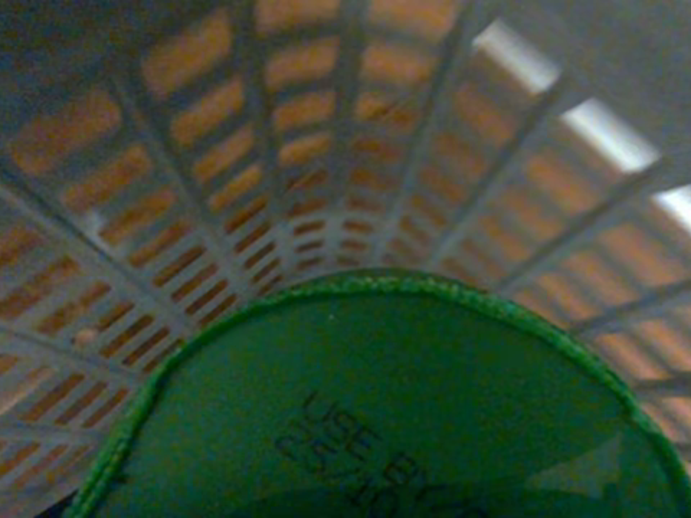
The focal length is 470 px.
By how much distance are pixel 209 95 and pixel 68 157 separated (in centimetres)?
4.1

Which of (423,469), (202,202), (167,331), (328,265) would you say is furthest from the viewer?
(328,265)

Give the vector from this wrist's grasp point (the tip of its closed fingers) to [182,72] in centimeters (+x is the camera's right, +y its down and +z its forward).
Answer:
(-5.1, -8.3, 3.2)

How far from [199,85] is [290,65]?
30 mm

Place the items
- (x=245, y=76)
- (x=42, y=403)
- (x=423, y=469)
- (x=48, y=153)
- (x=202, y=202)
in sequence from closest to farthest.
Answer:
(x=423, y=469), (x=48, y=153), (x=245, y=76), (x=202, y=202), (x=42, y=403)

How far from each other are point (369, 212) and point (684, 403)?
0.166m

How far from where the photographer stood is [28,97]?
0.106 m

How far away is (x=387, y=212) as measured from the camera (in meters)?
0.240

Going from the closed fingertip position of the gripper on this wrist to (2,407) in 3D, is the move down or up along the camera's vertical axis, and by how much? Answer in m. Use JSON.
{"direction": "down", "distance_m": 0.021}

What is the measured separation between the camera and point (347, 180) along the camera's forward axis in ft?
0.741

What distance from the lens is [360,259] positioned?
0.964 feet

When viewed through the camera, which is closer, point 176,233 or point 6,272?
point 6,272

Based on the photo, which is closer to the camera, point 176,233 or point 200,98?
point 200,98

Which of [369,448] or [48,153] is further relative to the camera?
[48,153]

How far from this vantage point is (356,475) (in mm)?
64

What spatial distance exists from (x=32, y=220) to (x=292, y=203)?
11.2cm

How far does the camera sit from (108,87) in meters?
0.117

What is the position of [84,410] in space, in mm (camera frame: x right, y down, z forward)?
(-123, 72, 231)

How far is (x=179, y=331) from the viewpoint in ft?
0.799

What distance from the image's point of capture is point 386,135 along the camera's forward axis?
0.192 m

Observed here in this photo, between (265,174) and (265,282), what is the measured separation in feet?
0.316

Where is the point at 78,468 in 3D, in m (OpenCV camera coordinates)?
(-0.148, 0.117, 0.272)

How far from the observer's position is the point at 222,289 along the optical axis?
0.241 m

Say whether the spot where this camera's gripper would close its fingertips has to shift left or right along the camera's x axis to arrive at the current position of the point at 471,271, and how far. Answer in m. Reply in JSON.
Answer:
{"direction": "right", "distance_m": 0.055}

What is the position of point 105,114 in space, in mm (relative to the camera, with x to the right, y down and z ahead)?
(-59, -36, 121)

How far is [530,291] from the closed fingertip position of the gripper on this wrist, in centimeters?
13.2

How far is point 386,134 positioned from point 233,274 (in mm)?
103
